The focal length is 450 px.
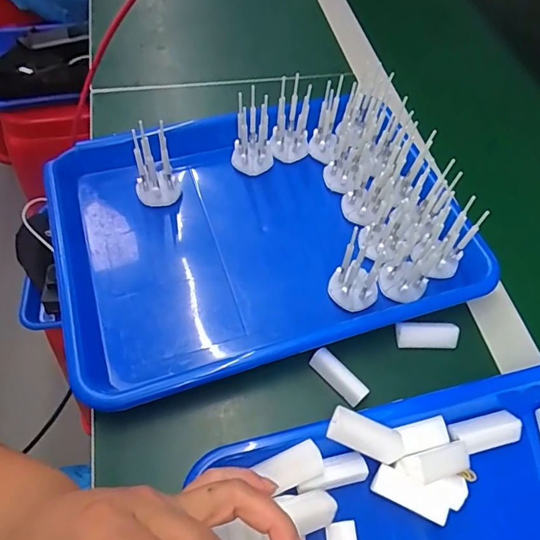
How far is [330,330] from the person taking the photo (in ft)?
1.061

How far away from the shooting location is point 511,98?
728mm

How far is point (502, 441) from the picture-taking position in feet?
1.010

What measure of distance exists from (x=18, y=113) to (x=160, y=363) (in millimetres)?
696

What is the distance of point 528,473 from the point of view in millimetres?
317

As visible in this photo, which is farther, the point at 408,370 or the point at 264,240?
the point at 264,240

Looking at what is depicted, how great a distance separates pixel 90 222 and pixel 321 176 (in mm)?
214

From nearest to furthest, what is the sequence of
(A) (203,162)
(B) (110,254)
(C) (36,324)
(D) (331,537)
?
(D) (331,537)
(B) (110,254)
(A) (203,162)
(C) (36,324)

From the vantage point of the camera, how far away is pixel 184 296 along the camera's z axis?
36.0 centimetres

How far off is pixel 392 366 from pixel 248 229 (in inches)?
6.56

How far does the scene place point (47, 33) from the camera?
2.819 feet

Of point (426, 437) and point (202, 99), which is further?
point (202, 99)

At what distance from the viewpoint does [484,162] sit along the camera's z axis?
79.4cm

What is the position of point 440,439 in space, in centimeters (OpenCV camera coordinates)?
(11.2, 11.2, 29.7)

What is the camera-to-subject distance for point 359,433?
0.931 feet

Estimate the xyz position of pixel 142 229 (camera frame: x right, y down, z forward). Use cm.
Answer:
(-11.2, -3.6, 40.1)

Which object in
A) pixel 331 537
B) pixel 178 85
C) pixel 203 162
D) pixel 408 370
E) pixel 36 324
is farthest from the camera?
pixel 36 324

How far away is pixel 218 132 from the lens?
0.437m

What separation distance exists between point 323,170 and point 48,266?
1.544ft

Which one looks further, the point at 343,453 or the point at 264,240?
the point at 264,240

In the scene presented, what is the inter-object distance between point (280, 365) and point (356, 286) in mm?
88

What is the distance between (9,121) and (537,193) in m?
0.979

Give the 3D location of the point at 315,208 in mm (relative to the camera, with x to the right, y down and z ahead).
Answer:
(42, -56, 420)
